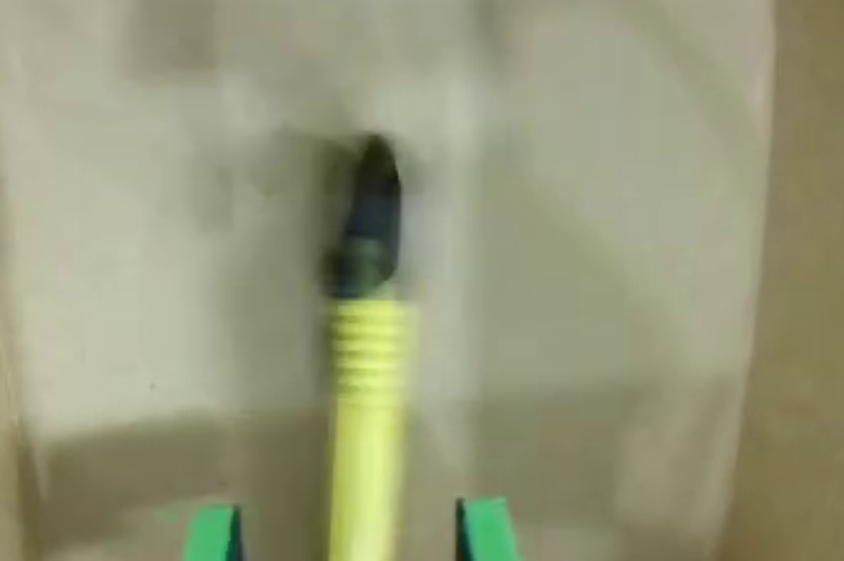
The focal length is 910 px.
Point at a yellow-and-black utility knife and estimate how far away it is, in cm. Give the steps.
Position in the image: (364, 434)
Edges: (330, 438), (405, 438)
Apparent span = 405 - 330 = 75 px
Actual span: about 1.6 cm
Depth = focal length * actual span / apparent span = 910 * 1.6 / 75 = 19.4 cm
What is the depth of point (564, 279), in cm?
20.4
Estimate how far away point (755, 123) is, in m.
0.20
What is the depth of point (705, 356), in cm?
21.4
